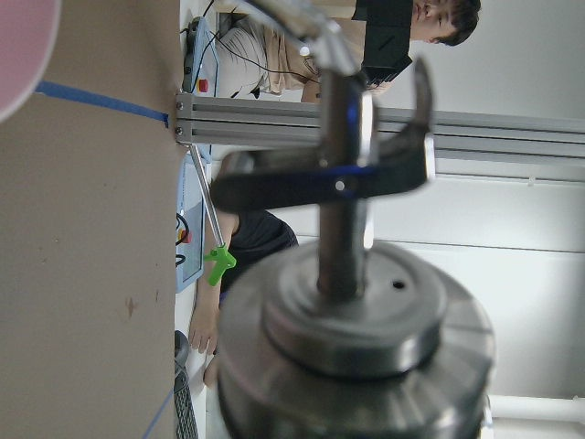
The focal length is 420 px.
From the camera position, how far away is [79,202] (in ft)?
1.13

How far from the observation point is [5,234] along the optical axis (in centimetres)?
26.2

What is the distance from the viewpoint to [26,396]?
11.46 inches

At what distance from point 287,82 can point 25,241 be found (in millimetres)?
1468

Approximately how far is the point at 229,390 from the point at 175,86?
0.50m

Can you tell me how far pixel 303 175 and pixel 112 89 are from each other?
32.2 cm

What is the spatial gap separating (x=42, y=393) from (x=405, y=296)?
29.7cm

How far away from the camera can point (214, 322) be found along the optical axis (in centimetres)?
115.4

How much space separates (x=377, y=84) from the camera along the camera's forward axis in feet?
4.01

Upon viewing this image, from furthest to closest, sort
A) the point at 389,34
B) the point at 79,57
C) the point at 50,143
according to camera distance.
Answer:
the point at 389,34
the point at 79,57
the point at 50,143

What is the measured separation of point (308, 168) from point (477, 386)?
85 millimetres

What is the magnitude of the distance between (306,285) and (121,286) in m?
0.34

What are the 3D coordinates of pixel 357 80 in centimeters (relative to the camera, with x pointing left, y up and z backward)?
(-1.9, 4.1, -12.8)

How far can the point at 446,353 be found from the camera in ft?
0.45

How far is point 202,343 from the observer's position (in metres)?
1.16

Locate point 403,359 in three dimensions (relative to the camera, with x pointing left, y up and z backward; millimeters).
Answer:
(-33, -42, -127)

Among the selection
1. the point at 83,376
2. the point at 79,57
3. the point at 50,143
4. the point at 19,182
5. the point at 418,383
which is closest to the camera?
the point at 418,383

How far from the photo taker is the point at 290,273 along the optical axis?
157 mm

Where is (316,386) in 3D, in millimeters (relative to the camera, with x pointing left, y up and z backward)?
(-7, -51, -128)

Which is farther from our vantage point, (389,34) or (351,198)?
(389,34)

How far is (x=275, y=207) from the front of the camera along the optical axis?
14.5 cm

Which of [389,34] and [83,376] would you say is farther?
[389,34]

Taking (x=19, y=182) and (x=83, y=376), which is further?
(x=83, y=376)
